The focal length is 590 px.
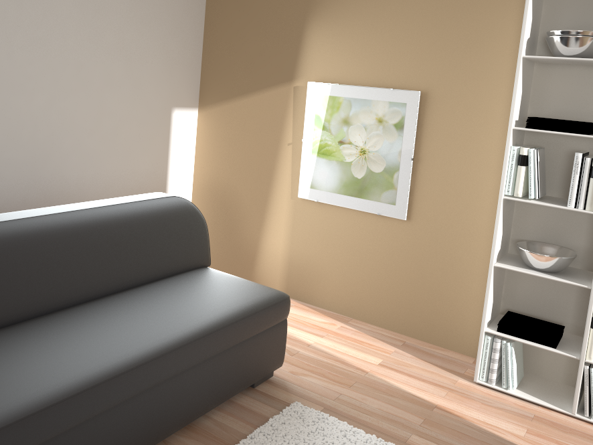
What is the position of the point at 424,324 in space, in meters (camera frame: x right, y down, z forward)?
(0.81, 0.64, 3.82)

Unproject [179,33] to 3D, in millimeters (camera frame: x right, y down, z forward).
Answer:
(-872, -1396, 4234)

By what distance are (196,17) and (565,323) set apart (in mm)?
3236

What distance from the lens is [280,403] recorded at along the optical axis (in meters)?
2.96

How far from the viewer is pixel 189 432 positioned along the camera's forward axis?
2.66m

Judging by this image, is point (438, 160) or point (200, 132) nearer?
point (438, 160)

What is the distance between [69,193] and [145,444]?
1917 mm

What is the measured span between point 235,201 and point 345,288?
1.08 metres

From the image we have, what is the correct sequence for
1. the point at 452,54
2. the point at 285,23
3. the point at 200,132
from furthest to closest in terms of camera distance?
1. the point at 200,132
2. the point at 285,23
3. the point at 452,54

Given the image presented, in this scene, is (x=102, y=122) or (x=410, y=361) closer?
(x=410, y=361)

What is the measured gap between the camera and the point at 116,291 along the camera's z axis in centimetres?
282

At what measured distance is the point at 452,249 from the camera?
365 centimetres

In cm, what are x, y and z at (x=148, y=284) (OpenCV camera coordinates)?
(-74, 30, 298)

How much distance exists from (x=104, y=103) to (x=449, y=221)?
2.34 m

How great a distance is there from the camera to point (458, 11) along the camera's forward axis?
134 inches

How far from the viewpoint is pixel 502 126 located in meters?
3.37

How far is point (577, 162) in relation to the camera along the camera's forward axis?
2.91m

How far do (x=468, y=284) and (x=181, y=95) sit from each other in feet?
8.06

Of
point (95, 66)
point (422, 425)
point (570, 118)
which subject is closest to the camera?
point (422, 425)

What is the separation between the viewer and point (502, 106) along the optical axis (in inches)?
132

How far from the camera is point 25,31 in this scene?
324 cm

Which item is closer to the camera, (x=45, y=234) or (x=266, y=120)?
(x=45, y=234)

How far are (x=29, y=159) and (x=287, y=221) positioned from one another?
177cm
